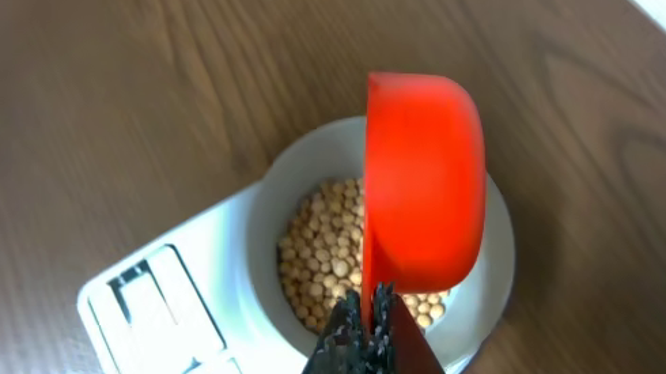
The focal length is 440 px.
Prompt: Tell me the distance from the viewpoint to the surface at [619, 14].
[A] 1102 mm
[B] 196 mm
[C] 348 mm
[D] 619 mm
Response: C

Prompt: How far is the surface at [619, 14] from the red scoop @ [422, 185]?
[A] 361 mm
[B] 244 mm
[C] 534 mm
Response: A

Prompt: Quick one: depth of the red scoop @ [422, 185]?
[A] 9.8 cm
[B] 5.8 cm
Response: A

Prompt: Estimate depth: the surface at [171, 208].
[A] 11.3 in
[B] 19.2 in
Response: A

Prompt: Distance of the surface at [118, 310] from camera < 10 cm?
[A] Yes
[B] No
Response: B

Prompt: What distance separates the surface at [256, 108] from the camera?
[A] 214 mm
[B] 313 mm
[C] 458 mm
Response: B

